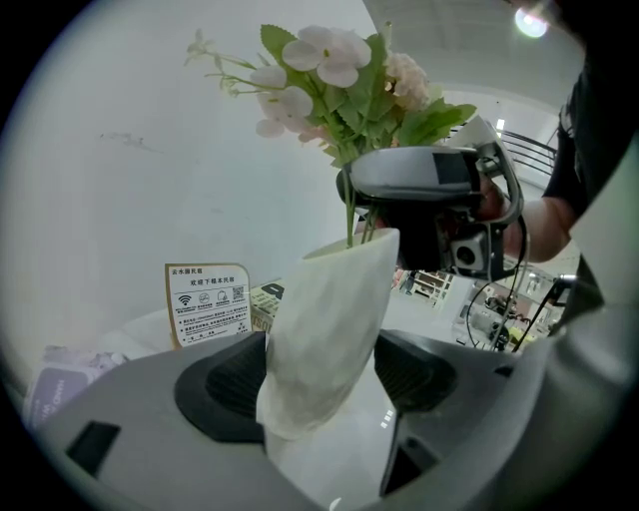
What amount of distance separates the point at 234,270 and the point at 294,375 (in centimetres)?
18.5

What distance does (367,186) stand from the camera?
73mm

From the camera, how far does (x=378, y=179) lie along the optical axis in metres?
0.069

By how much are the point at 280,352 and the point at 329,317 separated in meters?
0.036

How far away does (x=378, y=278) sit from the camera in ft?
0.206

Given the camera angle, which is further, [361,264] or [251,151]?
[251,151]

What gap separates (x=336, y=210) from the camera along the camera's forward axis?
1.903 feet

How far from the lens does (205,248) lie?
10.58 inches

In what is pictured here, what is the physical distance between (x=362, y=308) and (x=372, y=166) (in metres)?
0.070

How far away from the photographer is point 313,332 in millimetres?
64

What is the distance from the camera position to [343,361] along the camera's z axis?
6.4cm

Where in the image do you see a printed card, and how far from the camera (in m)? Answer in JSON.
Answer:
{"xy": [208, 302], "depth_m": 0.168}

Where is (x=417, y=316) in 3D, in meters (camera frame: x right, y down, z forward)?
(0.395, 0.252, 0.535)

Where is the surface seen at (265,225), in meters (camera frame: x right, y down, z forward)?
(-0.147, -0.080, 0.367)

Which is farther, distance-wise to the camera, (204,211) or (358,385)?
(204,211)

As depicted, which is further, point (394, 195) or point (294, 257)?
point (294, 257)

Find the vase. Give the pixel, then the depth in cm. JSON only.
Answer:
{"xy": [339, 300], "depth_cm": 6.2}

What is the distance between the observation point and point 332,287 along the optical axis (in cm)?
6.3

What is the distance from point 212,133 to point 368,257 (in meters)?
0.360
